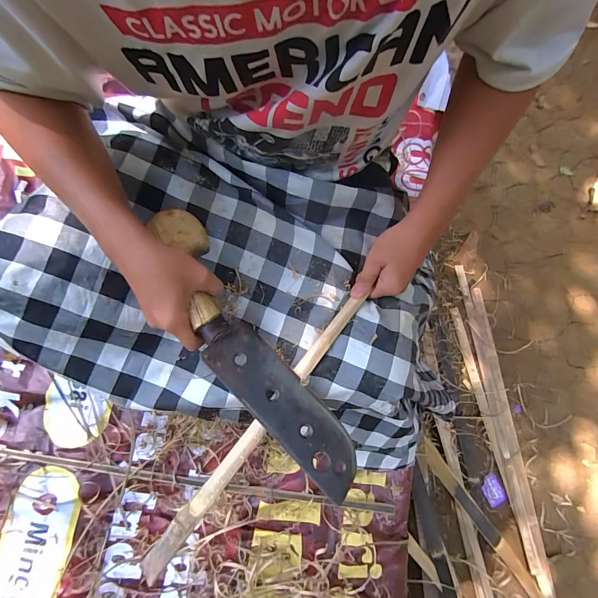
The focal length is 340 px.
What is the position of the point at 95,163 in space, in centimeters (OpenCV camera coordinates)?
(-20.1, -13.4, 33.0)

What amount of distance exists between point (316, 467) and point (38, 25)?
1.420 feet

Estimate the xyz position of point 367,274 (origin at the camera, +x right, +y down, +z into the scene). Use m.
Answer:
(0.085, -0.030, 0.414)

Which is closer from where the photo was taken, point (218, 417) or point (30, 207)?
point (30, 207)

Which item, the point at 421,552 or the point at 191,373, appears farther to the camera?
the point at 421,552

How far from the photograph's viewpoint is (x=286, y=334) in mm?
423

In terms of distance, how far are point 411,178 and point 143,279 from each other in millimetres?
552

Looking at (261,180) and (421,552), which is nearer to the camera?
(261,180)

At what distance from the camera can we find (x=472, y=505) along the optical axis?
850mm

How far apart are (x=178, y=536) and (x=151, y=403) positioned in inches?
6.26

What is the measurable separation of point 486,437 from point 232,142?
107.4 cm

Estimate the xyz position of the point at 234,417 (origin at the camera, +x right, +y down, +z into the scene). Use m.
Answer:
(-0.095, 0.174, 0.491)

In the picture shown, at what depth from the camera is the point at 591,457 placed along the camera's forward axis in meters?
1.034

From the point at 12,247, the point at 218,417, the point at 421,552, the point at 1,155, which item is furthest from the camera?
the point at 421,552

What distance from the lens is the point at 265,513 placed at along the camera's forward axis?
1.738 ft

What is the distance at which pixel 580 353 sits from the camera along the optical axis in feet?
3.642

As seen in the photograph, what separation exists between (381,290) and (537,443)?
97.3cm

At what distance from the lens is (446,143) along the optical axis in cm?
37.5

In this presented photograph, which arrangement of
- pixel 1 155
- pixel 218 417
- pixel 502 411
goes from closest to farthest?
pixel 218 417 < pixel 1 155 < pixel 502 411

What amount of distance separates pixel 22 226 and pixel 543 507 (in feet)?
4.487

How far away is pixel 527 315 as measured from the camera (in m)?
1.120

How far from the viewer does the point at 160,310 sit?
1.103 ft

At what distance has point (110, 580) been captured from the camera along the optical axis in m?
0.488
